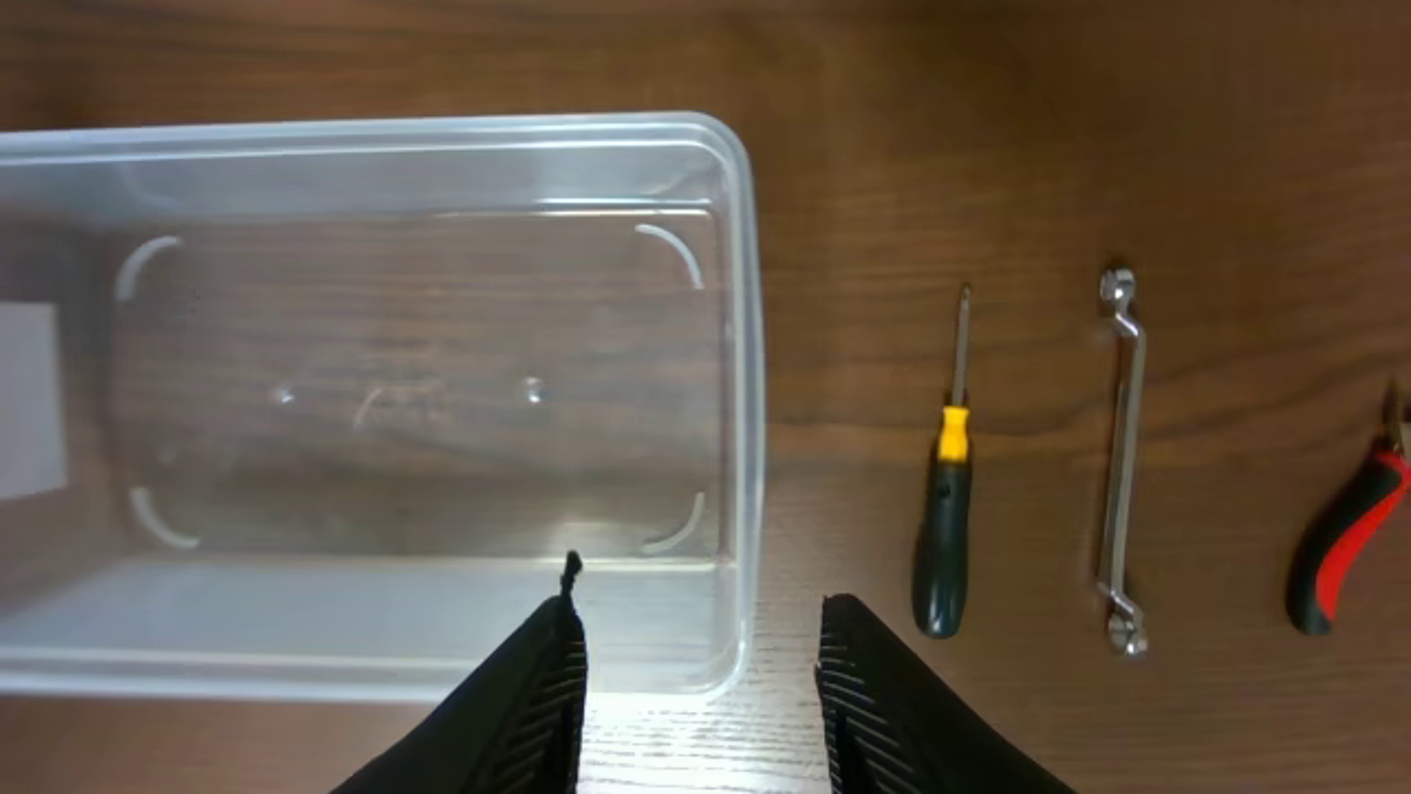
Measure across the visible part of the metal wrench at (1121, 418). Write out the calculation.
Real span ≈ 16.6 cm
Endpoints: (1120, 267), (1123, 653)
Span in the image = √((1123 − 1120)² + (653 − 267)²) = 386 px
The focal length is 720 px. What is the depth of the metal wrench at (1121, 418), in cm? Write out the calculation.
Depth = focal length × real span ÷ span in the image = 720 × 16.6 ÷ 386 = 31.0 cm
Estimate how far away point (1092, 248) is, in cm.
30.2
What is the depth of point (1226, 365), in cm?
30.2
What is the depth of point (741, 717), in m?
0.330
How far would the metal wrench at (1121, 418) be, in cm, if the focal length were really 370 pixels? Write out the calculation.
Depth = focal length × real span ÷ span in the image = 370 × 16.6 ÷ 386 = 15.9 cm
